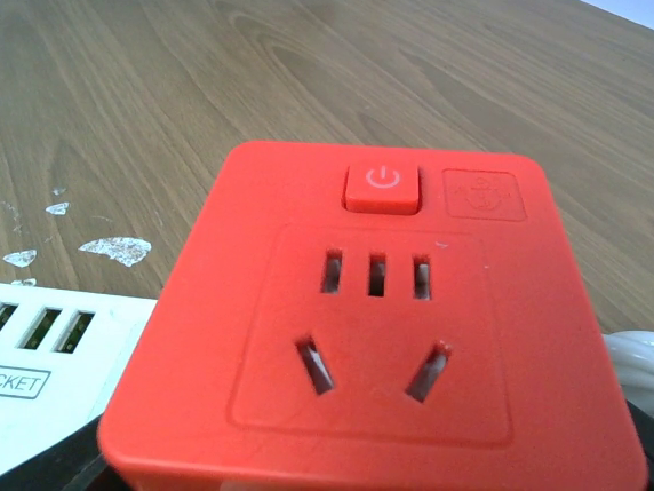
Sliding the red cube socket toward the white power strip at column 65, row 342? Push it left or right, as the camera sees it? Left
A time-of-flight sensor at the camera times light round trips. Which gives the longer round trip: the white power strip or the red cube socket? The white power strip
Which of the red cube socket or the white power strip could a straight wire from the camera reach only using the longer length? The white power strip
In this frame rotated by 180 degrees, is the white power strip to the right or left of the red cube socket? Right
